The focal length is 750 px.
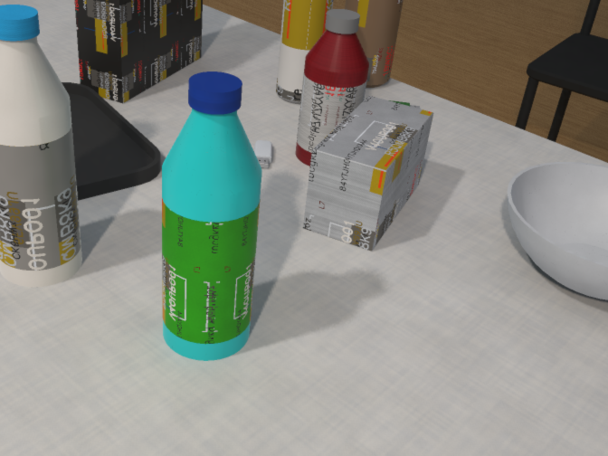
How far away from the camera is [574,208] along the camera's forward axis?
670 mm

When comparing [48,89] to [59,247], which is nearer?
[48,89]

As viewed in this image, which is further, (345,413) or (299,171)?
(299,171)

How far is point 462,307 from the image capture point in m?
0.571

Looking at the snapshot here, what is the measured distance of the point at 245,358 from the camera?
501mm

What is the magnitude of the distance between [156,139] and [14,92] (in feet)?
0.936

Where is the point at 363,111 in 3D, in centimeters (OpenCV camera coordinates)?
(5.2, -10.3, 66.6)

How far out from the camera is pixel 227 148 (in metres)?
0.424

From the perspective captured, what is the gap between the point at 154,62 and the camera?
84.2cm

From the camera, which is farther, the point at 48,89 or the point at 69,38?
the point at 69,38

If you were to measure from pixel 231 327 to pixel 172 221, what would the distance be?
8.7cm

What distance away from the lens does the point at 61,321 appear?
51.2 cm

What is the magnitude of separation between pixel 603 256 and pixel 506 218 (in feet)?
0.292

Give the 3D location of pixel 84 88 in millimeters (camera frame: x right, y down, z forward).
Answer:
(-236, -150, 801)

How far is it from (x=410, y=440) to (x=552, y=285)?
217 millimetres

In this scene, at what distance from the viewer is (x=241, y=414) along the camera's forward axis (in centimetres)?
45.9

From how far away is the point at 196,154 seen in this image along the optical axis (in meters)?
0.422
